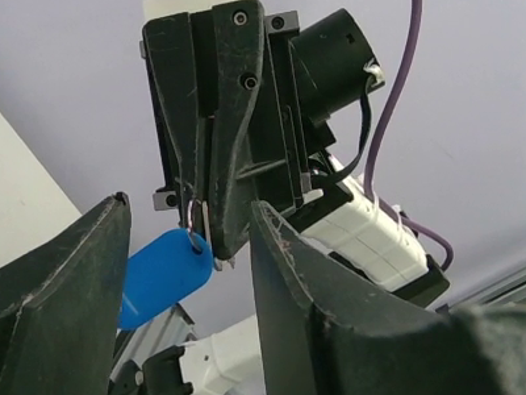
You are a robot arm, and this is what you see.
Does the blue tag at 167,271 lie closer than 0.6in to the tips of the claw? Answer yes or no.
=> No.
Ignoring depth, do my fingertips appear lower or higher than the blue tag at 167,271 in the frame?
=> Higher.
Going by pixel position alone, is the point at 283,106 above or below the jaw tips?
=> Above.
